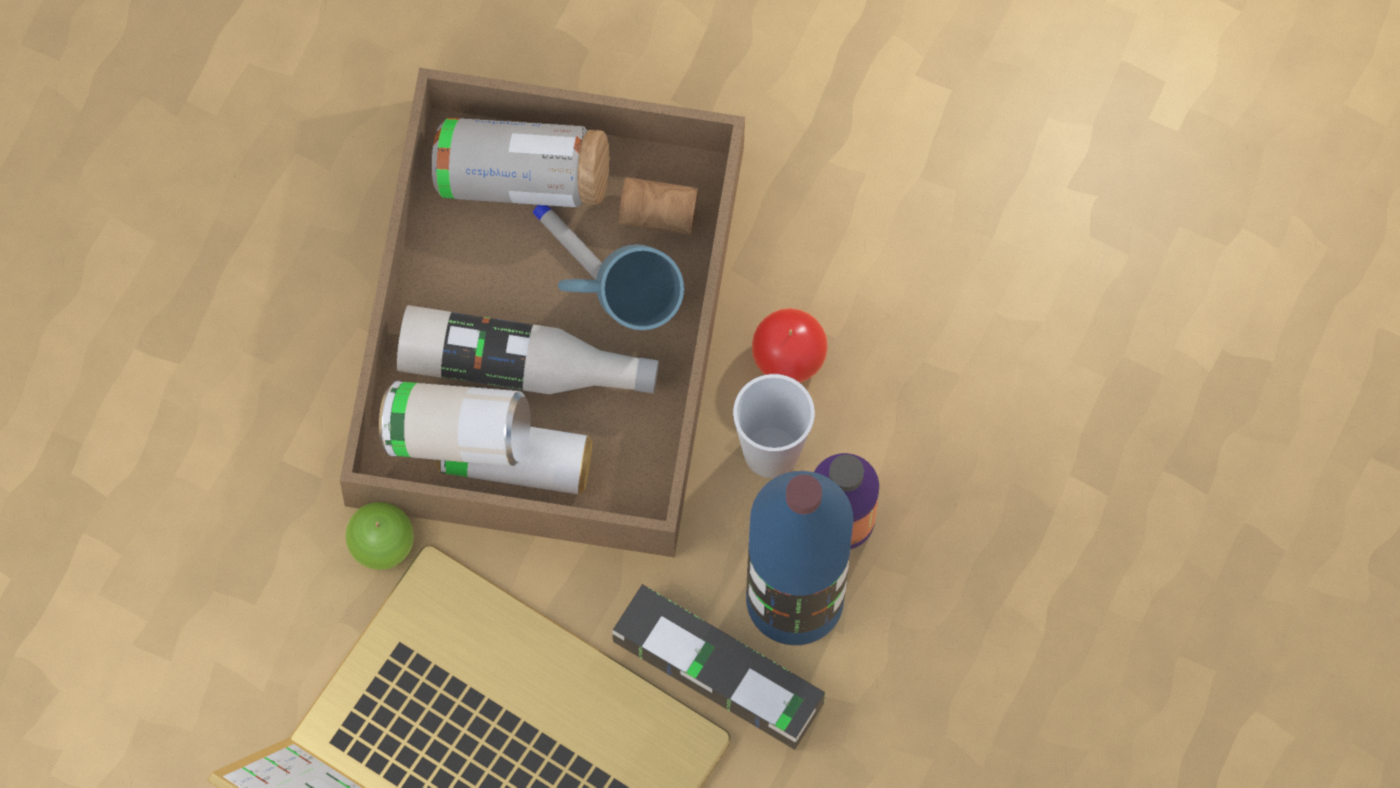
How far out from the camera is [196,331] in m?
4.647

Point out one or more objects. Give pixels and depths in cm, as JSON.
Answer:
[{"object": "box", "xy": [718, 666], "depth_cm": 450.6}, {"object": "bottle", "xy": [512, 355], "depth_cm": 457.6}]

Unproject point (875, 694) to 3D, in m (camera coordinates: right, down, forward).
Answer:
(0.156, 0.267, 4.540)

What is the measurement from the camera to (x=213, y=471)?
15.103 ft

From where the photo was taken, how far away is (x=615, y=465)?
4.604 m

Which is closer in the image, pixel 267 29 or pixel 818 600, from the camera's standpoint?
pixel 818 600

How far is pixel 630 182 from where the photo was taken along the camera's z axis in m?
4.651

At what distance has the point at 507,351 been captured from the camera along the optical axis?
4.576m

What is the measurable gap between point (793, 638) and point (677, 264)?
0.375 meters

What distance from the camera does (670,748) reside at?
451.0cm

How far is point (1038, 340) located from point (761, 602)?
0.385 m

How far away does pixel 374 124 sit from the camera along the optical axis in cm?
471.3

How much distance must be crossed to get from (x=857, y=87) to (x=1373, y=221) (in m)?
0.490

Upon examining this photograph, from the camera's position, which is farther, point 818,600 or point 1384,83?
point 1384,83

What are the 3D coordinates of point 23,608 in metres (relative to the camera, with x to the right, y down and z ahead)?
(-0.603, 0.191, 4.560)

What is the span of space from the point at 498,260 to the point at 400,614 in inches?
13.75

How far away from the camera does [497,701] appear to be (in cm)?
452.3
